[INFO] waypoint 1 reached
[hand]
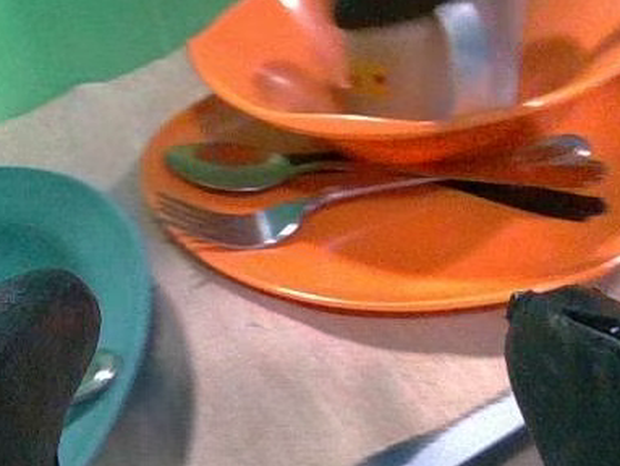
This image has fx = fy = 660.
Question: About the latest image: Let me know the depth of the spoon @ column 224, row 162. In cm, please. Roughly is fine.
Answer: I'd say 29 cm.

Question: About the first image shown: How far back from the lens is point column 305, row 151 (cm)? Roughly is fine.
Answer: Depth: 29 cm.

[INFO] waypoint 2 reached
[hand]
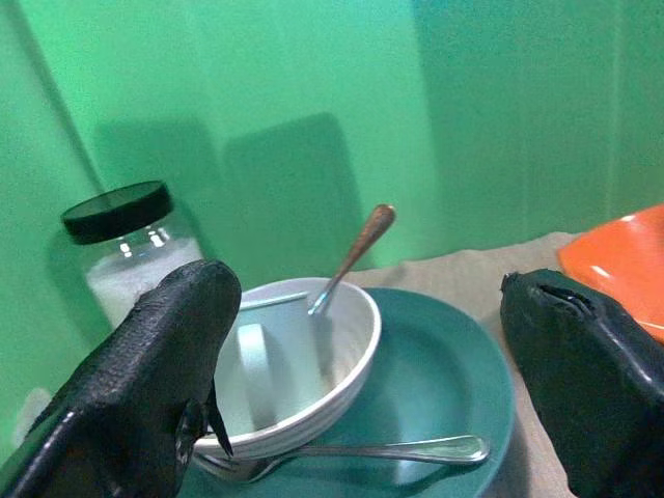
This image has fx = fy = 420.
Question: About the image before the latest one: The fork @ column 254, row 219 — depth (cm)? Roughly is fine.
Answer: Roughly 26 cm.

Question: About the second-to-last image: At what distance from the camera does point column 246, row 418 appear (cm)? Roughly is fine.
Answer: 21 cm.

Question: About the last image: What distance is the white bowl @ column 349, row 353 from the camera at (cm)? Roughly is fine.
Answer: I'd estimate 28 cm.

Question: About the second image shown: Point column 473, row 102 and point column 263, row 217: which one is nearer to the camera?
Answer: point column 473, row 102

